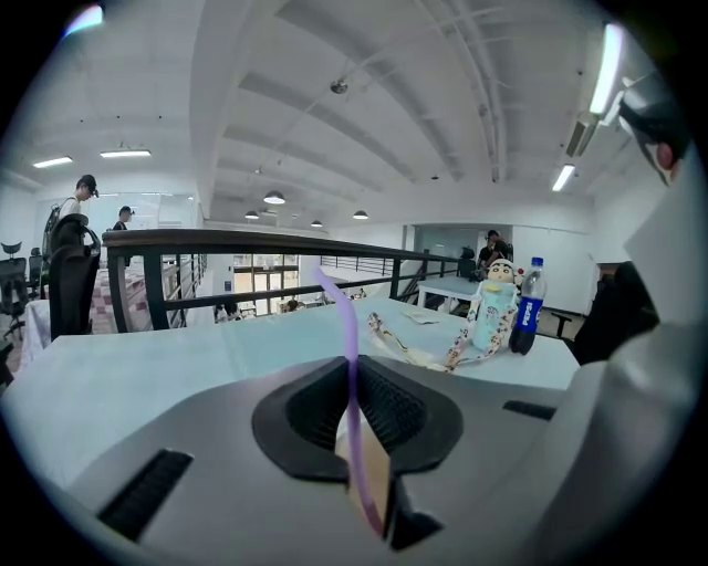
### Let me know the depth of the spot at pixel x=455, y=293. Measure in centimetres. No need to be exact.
The camera is 112 centimetres from the spot at pixel x=455, y=293.

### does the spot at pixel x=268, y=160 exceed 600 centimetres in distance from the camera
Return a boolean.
false

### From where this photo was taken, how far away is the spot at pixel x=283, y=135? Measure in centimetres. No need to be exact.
Close to 301 centimetres.

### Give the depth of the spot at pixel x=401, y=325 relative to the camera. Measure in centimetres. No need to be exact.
Around 52 centimetres.

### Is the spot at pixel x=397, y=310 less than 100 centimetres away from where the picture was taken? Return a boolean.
true

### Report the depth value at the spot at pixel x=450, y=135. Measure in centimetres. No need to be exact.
The spot at pixel x=450, y=135 sits about 253 centimetres away.

